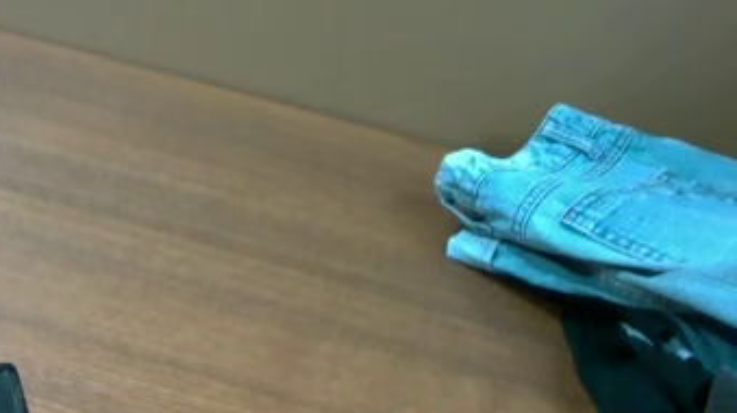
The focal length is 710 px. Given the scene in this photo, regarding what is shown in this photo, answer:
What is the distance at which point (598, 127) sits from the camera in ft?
1.733

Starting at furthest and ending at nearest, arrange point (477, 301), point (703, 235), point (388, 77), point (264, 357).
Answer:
point (388, 77), point (477, 301), point (703, 235), point (264, 357)

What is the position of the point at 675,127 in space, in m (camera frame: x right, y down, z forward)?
(0.263, -0.068, 0.594)

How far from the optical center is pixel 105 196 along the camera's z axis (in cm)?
44.9

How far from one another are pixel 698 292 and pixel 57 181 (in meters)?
0.379

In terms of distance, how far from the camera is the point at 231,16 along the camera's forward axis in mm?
590

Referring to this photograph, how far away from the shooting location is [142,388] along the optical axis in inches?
13.03

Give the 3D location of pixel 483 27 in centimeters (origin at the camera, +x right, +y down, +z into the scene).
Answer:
(9.5, -14.7, 56.7)

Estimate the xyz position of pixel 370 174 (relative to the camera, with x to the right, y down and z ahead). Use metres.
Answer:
(0.002, -0.025, 0.554)

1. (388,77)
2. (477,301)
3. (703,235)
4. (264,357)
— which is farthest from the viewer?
(388,77)

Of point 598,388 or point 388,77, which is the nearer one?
point 598,388

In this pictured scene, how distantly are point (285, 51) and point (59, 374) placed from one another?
0.352 meters

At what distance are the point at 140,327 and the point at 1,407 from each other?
0.285 m

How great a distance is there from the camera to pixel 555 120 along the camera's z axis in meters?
0.535

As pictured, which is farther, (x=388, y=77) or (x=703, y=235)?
(x=388, y=77)

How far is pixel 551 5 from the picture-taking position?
55.1cm

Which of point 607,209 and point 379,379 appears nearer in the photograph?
point 379,379

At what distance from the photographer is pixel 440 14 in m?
0.566

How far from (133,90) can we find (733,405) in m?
0.564

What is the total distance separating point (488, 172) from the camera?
0.460 metres

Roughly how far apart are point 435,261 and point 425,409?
0.132m

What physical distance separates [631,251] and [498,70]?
0.795 ft

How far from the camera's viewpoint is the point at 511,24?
22.21 inches
